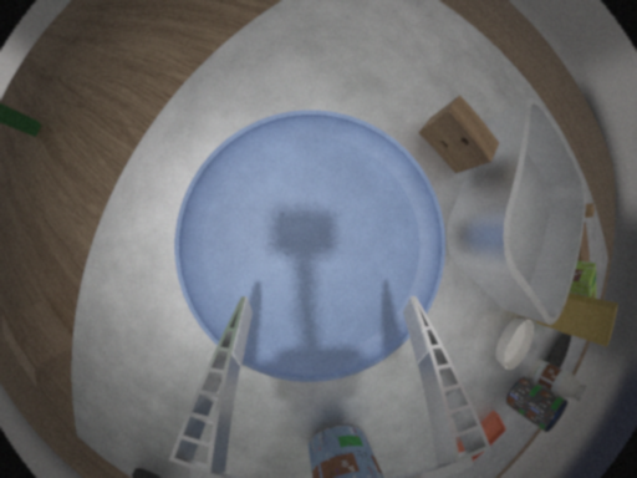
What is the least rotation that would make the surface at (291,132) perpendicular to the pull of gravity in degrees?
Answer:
27°
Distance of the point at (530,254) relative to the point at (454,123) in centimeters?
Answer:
24 centimetres
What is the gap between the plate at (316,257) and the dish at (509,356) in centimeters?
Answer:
18 centimetres
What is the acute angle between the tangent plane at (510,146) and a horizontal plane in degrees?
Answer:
90°
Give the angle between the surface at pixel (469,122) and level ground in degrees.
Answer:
1°
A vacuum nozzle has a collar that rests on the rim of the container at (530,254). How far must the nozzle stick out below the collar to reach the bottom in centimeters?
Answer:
7 centimetres
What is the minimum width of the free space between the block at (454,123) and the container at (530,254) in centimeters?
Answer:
1 centimetre
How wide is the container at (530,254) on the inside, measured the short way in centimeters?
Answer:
19 centimetres
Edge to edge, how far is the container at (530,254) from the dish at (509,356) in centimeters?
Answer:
2 centimetres
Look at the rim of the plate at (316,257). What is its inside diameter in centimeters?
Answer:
24 centimetres
